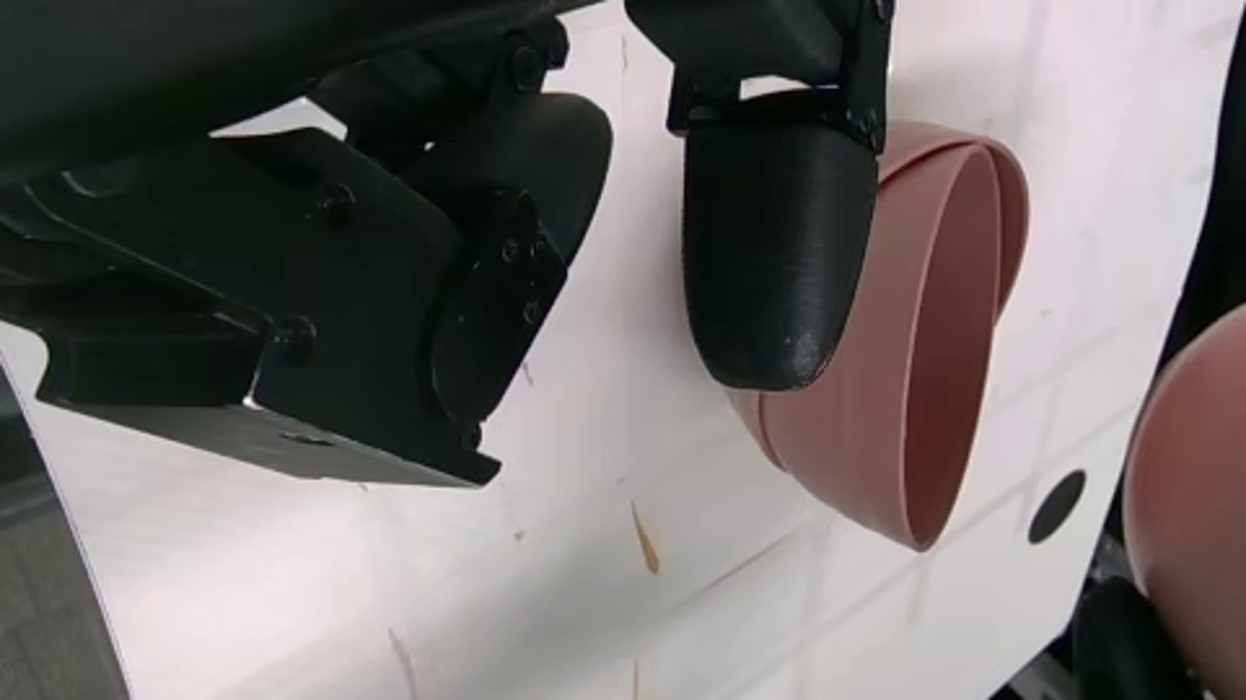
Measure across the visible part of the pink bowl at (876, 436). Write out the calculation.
True span ≈ 12.2 cm
Opposite edges: (818, 496), (1015, 161)
Span in the image = √((1015 - 818)² + (496 - 161)²) = 389 px
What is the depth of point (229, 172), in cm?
8.1
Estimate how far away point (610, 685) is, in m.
0.418
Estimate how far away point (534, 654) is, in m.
0.375
